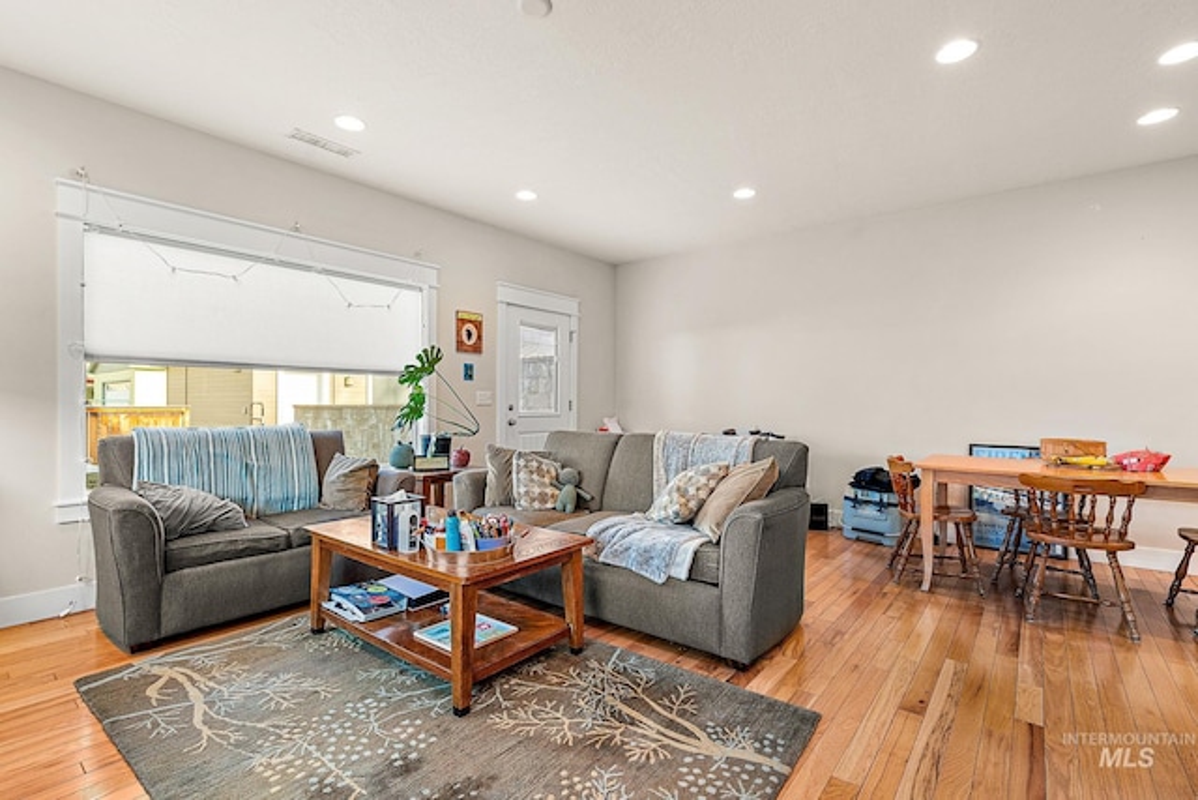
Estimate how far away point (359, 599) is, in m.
2.535
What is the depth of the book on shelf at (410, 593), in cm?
267.4
